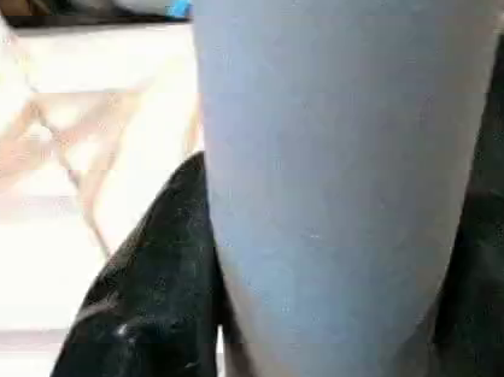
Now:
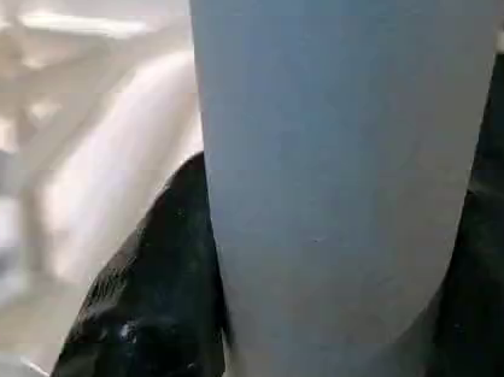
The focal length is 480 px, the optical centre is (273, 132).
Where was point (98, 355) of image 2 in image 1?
on the gripper
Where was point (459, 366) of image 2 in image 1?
on the gripper
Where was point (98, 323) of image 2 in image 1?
on the gripper
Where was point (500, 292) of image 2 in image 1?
on the gripper
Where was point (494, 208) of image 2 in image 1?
on the gripper
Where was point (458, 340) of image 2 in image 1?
on the gripper
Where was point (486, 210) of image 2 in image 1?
on the gripper
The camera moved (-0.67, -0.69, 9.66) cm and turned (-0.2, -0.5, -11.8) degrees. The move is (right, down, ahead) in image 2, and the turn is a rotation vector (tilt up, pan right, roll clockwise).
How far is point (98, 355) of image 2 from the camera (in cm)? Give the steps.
Same point in image 1: it moves with the camera, so can't triangulate
Depth by eye ≈ 5.1 cm
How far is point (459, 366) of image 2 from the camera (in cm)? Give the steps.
Same point in image 1: it moves with the camera, so can't triangulate
Depth by eye ≈ 7.0 cm
